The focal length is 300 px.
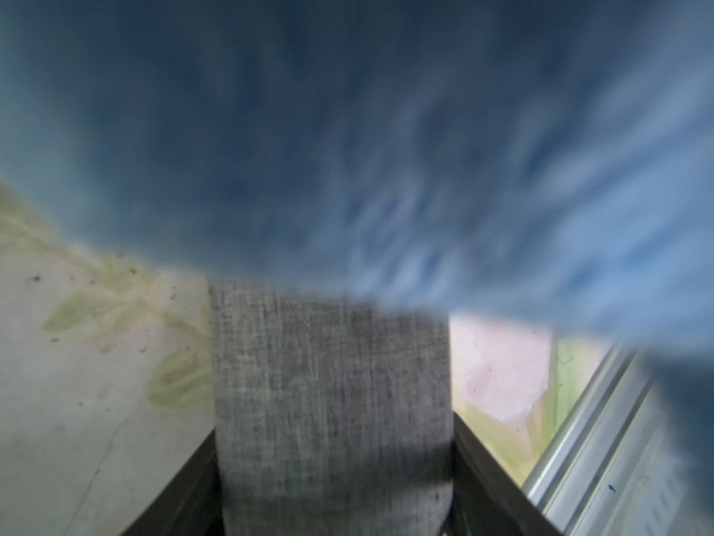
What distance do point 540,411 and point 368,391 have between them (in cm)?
14.1

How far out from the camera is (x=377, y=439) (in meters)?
0.072

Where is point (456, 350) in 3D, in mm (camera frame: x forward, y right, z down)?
(140, 45, 35)

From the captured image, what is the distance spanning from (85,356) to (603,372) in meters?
0.253

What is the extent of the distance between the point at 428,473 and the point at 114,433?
0.289 ft

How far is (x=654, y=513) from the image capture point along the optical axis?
21.1cm

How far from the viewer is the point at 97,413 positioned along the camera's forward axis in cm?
8.2

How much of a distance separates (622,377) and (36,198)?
292 millimetres

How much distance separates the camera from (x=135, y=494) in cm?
8.7

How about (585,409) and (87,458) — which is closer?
(87,458)

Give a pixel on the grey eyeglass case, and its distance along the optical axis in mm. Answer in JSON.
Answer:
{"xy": [330, 357], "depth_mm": 70}

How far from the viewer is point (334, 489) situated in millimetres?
70

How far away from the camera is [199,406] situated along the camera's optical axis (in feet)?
0.307

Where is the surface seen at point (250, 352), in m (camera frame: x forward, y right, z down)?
(0.067, -0.024, 0.018)

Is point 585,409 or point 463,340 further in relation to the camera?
point 585,409

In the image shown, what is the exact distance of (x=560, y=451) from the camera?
0.175m

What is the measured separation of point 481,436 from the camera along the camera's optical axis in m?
0.148

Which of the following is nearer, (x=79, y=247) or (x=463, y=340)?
(x=79, y=247)
